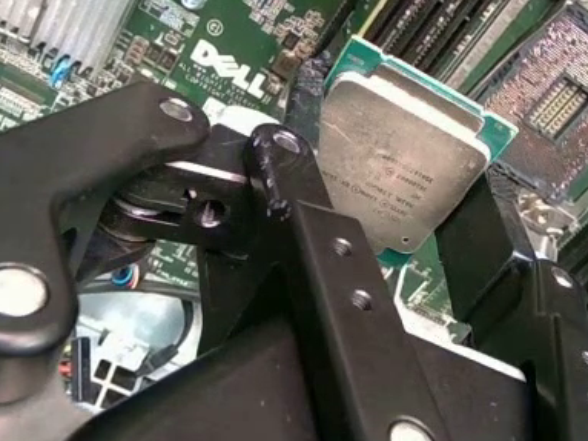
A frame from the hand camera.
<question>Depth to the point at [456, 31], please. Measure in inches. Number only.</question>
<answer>7.3</answer>
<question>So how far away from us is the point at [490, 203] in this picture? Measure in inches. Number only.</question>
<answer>5.4</answer>
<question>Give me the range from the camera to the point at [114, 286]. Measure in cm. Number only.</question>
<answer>23.4</answer>
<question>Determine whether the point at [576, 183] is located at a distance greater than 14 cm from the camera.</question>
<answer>yep</answer>
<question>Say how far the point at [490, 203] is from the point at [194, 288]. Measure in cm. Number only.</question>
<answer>14.6</answer>
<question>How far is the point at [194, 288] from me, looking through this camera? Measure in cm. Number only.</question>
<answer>25.1</answer>
